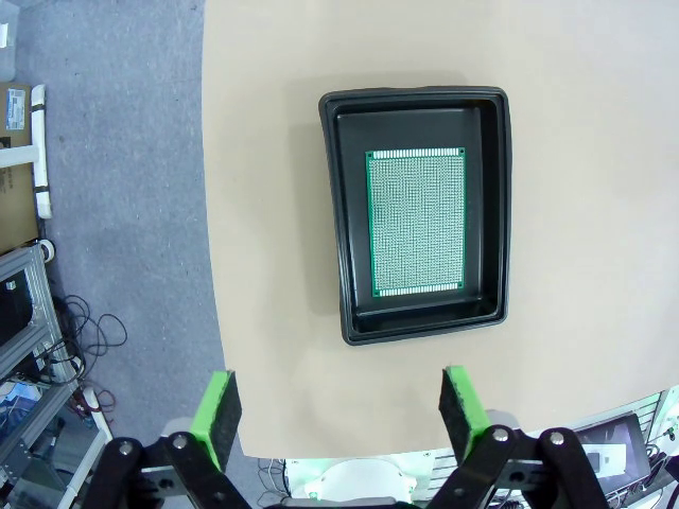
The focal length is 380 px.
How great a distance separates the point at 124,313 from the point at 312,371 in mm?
1203

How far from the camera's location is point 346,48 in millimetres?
258

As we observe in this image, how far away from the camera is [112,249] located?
1.18 m

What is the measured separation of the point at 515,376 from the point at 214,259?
1.037 feet

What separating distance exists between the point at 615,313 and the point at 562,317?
0.08m

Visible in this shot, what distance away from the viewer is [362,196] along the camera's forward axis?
29.1 centimetres

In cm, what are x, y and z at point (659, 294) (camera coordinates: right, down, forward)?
(38.6, 4.2, 34.4)

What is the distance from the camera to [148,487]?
0.316 ft

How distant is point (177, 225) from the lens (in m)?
1.17

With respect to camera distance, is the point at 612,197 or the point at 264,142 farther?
the point at 612,197

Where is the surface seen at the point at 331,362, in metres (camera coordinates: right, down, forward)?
(-0.008, 0.093, 0.338)

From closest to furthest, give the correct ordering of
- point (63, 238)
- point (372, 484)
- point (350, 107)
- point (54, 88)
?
1. point (350, 107)
2. point (372, 484)
3. point (54, 88)
4. point (63, 238)

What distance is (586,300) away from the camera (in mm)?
336

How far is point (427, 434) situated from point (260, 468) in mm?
1396

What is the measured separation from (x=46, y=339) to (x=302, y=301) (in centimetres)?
131.7

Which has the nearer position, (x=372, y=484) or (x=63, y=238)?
(x=372, y=484)

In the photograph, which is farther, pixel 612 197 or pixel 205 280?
pixel 205 280

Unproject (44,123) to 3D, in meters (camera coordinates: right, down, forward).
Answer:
(-1.055, -0.484, 1.005)

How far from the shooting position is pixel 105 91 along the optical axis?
1.01 m

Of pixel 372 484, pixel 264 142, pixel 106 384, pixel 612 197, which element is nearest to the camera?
pixel 264 142

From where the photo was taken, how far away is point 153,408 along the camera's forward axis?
140.4 cm

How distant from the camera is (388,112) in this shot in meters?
0.27

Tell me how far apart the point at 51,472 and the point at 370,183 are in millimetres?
2028
